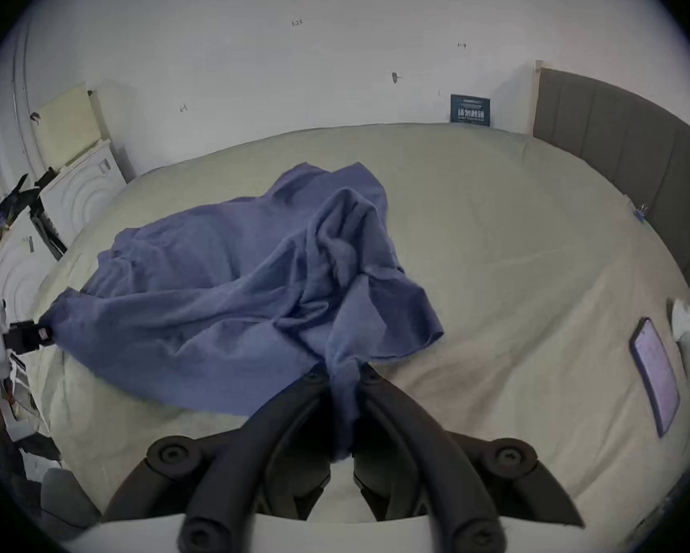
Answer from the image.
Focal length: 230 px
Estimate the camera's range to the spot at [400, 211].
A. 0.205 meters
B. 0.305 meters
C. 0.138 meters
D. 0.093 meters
B
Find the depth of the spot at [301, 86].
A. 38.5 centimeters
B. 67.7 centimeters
B
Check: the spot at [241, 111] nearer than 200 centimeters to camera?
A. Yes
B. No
A
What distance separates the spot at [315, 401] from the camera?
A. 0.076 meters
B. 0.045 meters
A
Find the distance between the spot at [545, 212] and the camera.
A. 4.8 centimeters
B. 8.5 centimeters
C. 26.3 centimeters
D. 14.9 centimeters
C
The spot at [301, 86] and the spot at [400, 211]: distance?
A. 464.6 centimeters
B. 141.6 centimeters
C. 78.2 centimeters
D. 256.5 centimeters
C
